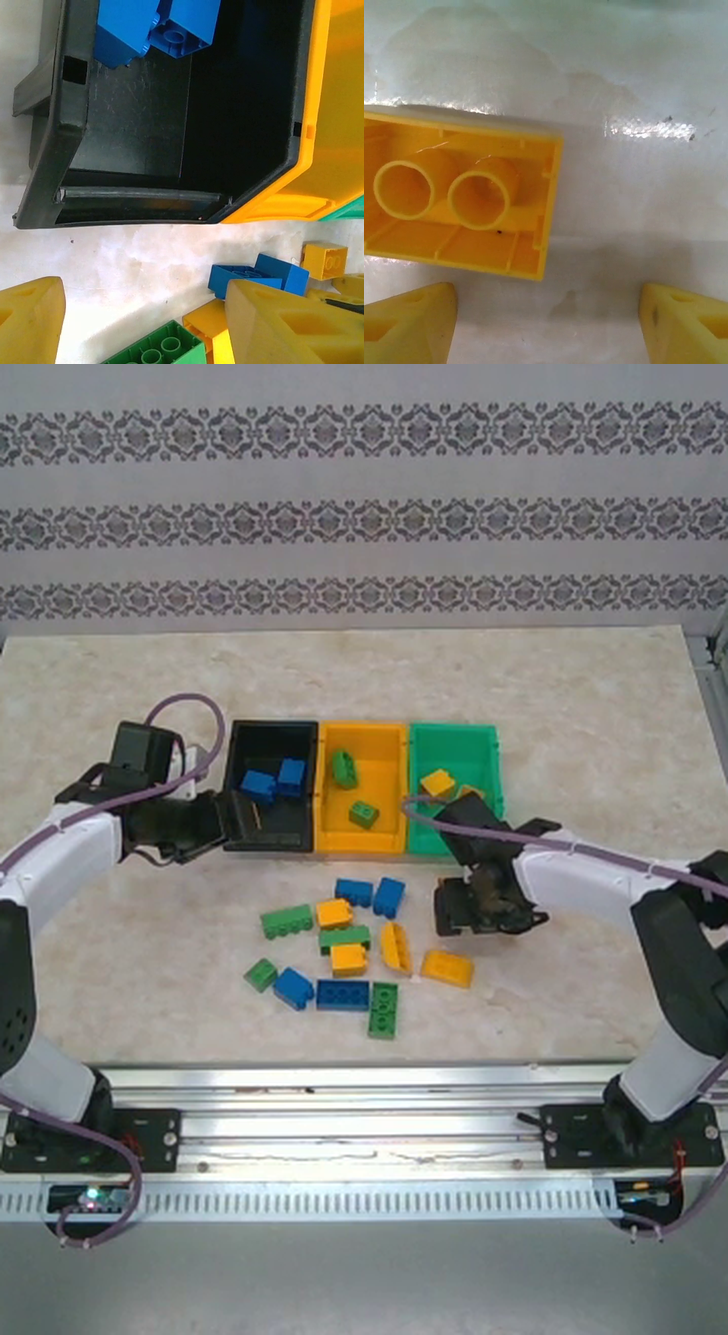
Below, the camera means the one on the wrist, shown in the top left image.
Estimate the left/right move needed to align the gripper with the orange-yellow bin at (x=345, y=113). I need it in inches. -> Right 6.2 in.
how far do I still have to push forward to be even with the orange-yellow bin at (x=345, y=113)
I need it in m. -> 0.164 m.
